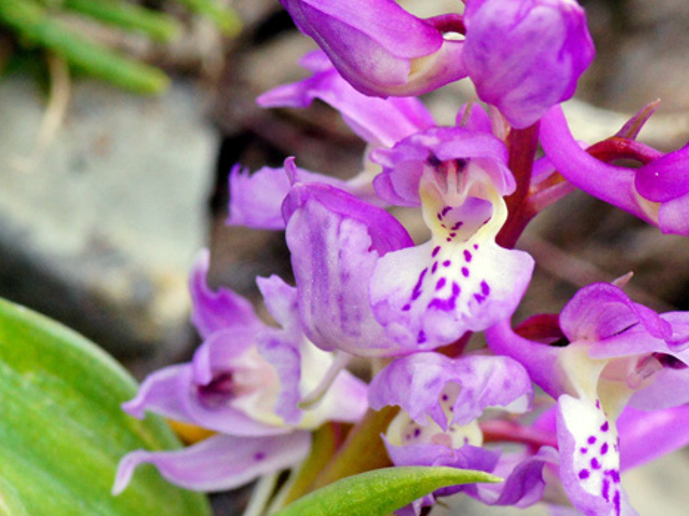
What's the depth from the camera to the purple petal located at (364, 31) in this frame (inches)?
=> About 4 inches.
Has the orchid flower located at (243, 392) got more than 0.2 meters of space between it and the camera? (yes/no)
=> No.
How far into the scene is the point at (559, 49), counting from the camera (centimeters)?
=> About 10 centimeters.
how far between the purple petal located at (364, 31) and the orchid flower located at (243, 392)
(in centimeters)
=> About 3 centimeters.
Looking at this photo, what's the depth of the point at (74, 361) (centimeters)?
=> About 12 centimeters.
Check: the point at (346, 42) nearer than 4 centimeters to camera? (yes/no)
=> No.
